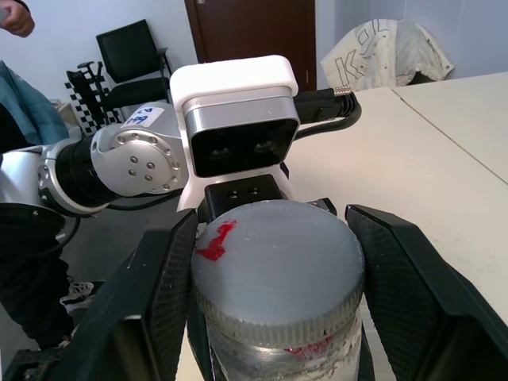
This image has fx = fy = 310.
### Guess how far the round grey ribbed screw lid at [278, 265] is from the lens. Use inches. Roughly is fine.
3 in from the camera.

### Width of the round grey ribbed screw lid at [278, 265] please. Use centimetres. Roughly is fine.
Close to 4 cm.

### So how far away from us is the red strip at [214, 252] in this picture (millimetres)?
Looks like 88 mm.

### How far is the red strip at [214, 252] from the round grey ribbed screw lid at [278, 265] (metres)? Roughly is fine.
roughly 0.02 m

